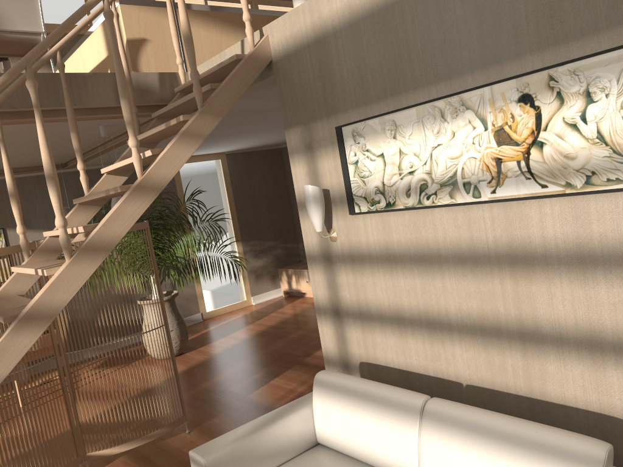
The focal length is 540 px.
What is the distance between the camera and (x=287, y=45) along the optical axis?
315cm

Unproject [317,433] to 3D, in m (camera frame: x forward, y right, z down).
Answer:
(2.76, 0.03, 1.02)

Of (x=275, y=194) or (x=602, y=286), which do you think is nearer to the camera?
(x=602, y=286)

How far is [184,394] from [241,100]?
2733 millimetres

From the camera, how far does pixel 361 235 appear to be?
2.97 meters

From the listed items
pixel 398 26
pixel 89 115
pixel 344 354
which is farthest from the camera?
pixel 89 115

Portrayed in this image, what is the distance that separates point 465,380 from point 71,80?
120 inches

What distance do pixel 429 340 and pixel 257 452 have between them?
101 centimetres

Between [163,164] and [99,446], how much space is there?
2540mm

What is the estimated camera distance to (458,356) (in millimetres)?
2607

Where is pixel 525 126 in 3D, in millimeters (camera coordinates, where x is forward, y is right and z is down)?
(2118, 839, -419)

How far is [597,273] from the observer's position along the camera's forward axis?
2.02 meters

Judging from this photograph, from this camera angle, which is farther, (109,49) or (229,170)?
(229,170)

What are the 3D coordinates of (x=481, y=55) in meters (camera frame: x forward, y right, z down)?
(2.22, 0.70, -0.73)

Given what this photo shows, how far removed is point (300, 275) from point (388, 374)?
17.2 feet

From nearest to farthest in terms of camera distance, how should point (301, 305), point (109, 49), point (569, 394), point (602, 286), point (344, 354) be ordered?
point (602, 286)
point (569, 394)
point (344, 354)
point (109, 49)
point (301, 305)

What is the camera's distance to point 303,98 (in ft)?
10.3

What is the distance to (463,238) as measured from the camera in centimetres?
246

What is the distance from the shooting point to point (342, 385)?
2649mm

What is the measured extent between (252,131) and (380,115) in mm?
3570

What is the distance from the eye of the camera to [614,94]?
1.85 metres

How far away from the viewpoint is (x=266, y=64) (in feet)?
10.7

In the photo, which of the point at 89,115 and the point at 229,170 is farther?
the point at 229,170
